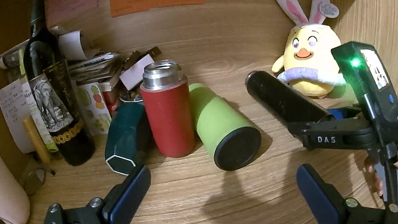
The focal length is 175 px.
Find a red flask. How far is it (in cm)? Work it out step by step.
Position in the image: (167, 114)
Endpoints: (146, 113), (190, 105)
Size in the image = √((190 − 146)² + (113 − 105)²) = 45 px
Actual size ≈ 5.7 cm
Distance = focal length × actual size / size in the image = 175 × 5.7 / 45 = 22.2 cm
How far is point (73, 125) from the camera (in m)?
0.195
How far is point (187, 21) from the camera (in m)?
0.343
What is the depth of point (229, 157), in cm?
20.5
